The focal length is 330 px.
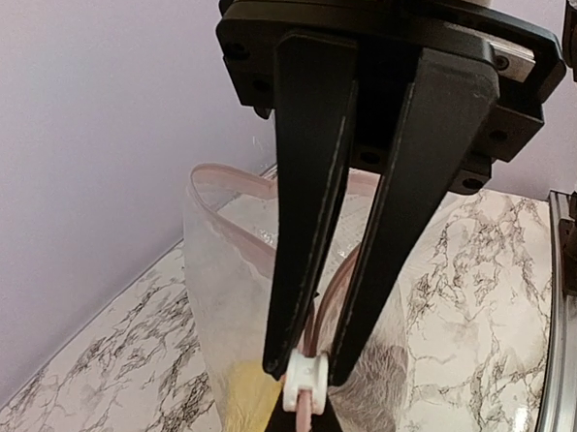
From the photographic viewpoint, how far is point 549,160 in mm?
550

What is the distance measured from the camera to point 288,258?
0.068 metres

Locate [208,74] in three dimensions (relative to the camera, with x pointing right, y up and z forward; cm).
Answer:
(-18.6, 32.4, 68.8)

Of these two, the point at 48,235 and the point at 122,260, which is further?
the point at 122,260

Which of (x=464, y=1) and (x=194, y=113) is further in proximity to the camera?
(x=194, y=113)

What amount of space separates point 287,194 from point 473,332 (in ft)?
1.417

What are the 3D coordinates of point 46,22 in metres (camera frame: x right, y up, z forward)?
(-0.409, 0.323, 0.379)

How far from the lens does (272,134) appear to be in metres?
0.906

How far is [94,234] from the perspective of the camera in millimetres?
546

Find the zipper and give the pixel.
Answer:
[227,176]

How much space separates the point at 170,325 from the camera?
1.632 feet

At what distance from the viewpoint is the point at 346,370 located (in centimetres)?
7.0

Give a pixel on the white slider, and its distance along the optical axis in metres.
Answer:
(304, 386), 0.069 metres

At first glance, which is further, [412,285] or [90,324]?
[90,324]

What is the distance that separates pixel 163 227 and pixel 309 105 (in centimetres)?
67.2

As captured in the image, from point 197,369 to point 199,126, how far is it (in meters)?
0.511

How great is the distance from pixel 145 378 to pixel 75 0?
63.9 centimetres

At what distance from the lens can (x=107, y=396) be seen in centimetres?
39.3

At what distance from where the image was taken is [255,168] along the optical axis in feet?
2.898
